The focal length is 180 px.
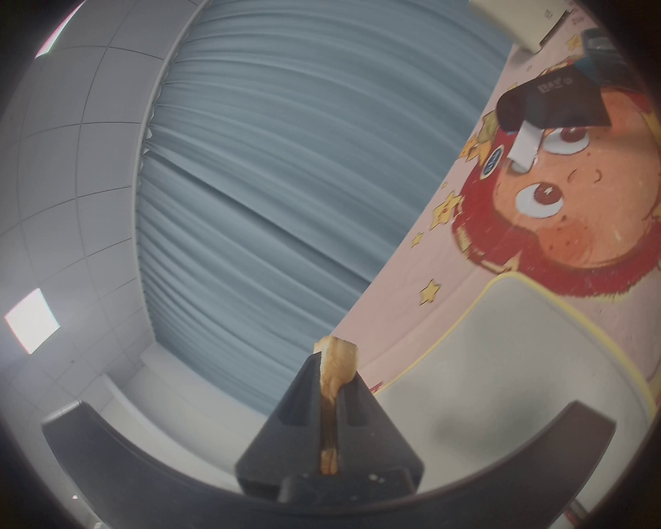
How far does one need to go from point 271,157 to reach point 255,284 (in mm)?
816

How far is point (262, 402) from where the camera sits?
2.08 metres

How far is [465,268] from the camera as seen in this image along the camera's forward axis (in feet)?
0.55

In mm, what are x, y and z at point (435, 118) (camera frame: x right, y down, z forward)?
(491, -685, 613)

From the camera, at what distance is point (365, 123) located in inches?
27.30

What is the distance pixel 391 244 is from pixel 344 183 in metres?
0.39

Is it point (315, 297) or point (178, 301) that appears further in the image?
point (178, 301)

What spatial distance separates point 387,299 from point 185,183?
4.803 ft

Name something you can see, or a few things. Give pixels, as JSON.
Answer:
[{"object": "knife handle", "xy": [551, 103]}]

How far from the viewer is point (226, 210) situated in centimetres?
100.0

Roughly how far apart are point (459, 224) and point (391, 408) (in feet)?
0.81

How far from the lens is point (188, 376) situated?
2.21 meters

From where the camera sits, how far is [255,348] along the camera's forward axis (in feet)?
4.98

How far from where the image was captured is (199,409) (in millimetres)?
1955

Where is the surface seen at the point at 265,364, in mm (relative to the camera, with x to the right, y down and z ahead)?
(-655, 1003, 1602)

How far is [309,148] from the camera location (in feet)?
2.59

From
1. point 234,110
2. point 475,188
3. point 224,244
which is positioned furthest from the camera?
point 224,244

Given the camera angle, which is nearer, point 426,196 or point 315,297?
point 426,196
